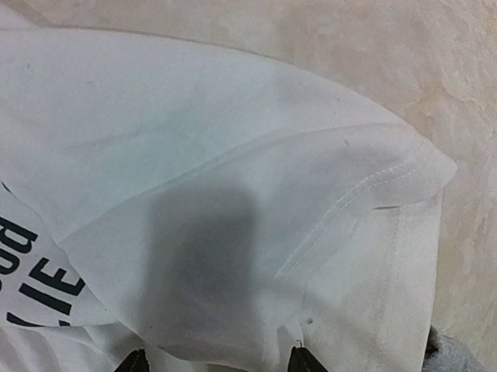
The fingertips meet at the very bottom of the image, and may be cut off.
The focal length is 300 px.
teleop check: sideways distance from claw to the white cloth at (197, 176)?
Left by 0.8 cm

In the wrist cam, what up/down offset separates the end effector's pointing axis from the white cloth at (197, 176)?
Up by 4.7 cm

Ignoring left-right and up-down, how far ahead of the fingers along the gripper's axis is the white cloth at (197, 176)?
5.8 cm

